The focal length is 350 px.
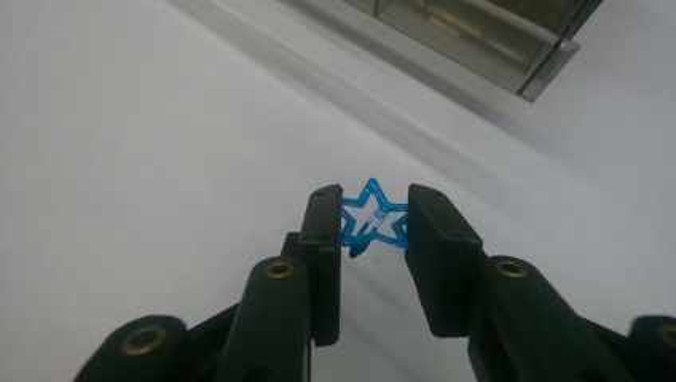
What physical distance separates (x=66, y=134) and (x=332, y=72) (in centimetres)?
13.2

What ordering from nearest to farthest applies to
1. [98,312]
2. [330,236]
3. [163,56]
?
[330,236] < [98,312] < [163,56]

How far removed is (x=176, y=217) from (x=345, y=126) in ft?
0.29

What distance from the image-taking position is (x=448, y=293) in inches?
2.93

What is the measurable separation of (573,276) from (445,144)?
0.08 metres

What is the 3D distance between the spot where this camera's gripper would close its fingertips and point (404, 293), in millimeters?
48

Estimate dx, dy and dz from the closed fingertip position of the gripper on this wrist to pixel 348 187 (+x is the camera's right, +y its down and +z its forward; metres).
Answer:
(-0.004, -0.008, 0.046)

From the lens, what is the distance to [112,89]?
0.566ft

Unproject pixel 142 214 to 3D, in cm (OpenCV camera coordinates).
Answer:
(-8.3, 1.0, 14.7)

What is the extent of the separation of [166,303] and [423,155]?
0.13 meters

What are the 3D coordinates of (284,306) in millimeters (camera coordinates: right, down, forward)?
(-9, 19, 58)

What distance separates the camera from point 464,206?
0.517 ft

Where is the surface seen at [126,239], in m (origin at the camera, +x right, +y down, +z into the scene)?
(-0.087, 0.020, 0.142)

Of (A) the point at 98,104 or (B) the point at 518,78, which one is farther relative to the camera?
(A) the point at 98,104

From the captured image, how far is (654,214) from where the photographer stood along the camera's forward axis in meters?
0.16

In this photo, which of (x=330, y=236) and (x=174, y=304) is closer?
(x=330, y=236)

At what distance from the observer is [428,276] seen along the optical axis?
81 millimetres

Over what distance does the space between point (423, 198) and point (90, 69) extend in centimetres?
18.5

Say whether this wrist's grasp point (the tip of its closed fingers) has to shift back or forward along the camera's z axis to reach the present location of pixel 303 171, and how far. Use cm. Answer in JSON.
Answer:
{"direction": "forward", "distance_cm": 4.8}

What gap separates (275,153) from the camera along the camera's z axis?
0.535 feet

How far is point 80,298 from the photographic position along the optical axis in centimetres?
13.1

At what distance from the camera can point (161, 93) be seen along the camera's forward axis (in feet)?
0.57

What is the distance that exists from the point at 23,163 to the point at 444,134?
19.5cm

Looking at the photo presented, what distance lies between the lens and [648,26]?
21.9 cm

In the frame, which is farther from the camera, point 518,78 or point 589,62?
point 589,62

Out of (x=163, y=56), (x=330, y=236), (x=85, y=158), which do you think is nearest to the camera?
(x=330, y=236)

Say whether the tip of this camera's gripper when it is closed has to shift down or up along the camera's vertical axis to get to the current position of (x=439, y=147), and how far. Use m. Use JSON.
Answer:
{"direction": "up", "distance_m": 0.028}
